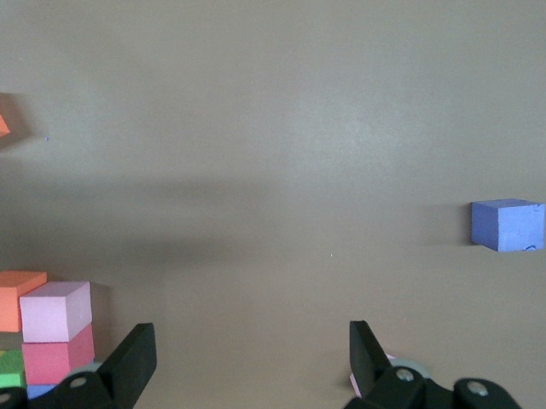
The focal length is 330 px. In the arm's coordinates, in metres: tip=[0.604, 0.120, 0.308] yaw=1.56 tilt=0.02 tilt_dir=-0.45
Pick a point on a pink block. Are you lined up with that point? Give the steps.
Pink block: pixel (55, 310)
Where the gripper would land: (266, 219)
Error right in the image ≈ -0.276 m
Error up in the image ≈ -0.108 m
Image right, in the arm's axes = (cos(yaw), sin(yaw)) = (cos(1.56), sin(1.56)) = (0.011, 1.000)
Image up, in the arm's axes = (-sin(yaw), cos(yaw)) = (-1.000, 0.011)
Move = error right × image right + error up × image up = -0.276 × (0.011, 1.000) + (-0.108) × (-1.000, 0.011) = (0.105, -0.277) m
New position = tip + move = (0.604, 0.120) + (0.105, -0.277) = (0.709, -0.157) m
Distance to move = √(0.105² + (-0.277)²) = 0.296 m
Lined up (within 0.02 m)? 0.296 ≥ 0.02, so no
